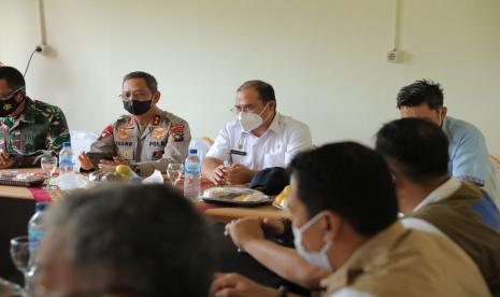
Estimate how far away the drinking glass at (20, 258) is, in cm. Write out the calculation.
Edges: (26, 235), (26, 287)
True span: about 13.9 cm
Span in pixels = 287 - 235 = 52 px
Focal length: about 490 px
Depth = focal length * true span / span in pixels = 490 * 13.9 / 52 = 131.0 cm
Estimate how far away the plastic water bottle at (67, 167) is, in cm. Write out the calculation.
Edges: (64, 142), (67, 188)
True span: about 26.1 cm
Span in pixels = sqrt((67 - 64)^2 + (188 - 142)^2) = 46 px
Depth = focal length * true span / span in pixels = 490 * 26.1 / 46 = 278.0 cm
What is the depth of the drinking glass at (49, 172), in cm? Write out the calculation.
Edges: (48, 154), (48, 187)
True span: about 17.4 cm
Span in pixels = 187 - 154 = 33 px
Depth = focal length * true span / span in pixels = 490 * 17.4 / 33 = 258.4 cm
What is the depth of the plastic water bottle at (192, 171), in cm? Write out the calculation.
Edges: (192, 148), (192, 200)
True span: about 26.4 cm
Span in pixels = 200 - 148 = 52 px
Depth = focal length * true span / span in pixels = 490 * 26.4 / 52 = 248.8 cm
